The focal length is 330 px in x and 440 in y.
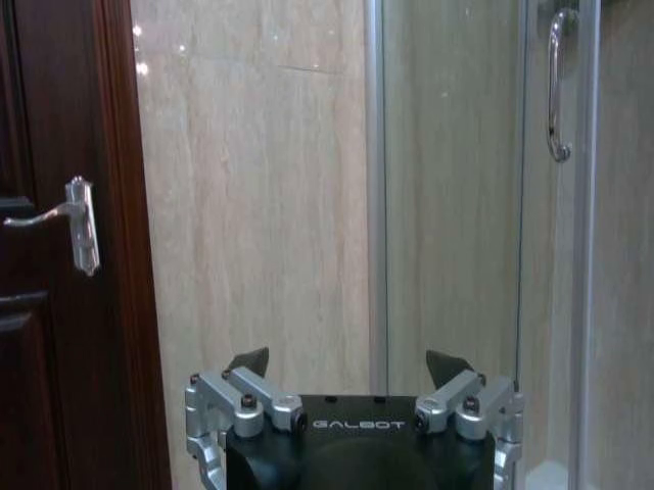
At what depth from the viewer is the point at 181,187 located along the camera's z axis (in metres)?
0.64

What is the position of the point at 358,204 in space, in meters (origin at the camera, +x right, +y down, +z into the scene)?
(0.059, -0.076, 0.817)

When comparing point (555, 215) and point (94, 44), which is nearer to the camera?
point (555, 215)

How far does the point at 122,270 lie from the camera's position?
58.9 cm

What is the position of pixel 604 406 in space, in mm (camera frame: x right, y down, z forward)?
(901, 404, 1113)

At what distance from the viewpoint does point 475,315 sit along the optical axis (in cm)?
59.8

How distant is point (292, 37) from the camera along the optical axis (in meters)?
0.72

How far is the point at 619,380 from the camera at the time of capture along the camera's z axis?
107.4 cm

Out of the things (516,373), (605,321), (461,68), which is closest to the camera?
(516,373)

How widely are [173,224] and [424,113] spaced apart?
1.726ft

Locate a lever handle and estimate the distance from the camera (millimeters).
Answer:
(77,221), 627 millimeters

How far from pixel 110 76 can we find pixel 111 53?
0.092 feet

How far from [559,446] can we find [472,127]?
407 mm

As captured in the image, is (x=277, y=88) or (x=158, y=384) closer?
(x=158, y=384)

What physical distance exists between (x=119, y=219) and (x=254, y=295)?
0.27m

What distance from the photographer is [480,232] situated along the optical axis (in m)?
0.58

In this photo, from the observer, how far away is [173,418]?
0.66 meters

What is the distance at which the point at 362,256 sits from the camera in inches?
32.68
